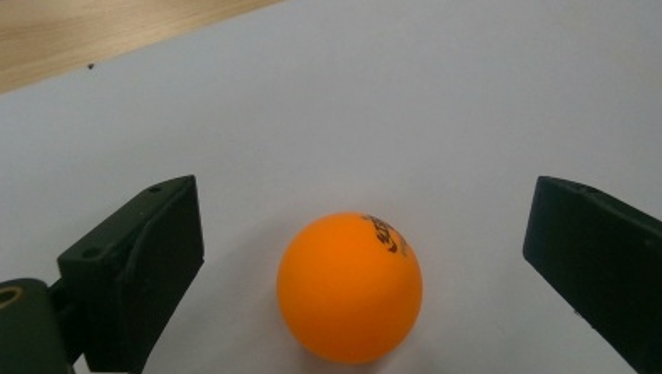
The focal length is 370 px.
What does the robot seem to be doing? It seems to be lining up its open gripper to pick up a ball.
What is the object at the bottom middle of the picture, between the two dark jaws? It is an orange ball with a black printed mark, like a table tennis ball.
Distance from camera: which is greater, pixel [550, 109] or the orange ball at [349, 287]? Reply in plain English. Farther: pixel [550, 109]
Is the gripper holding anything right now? No, nothing is held between its jaws.
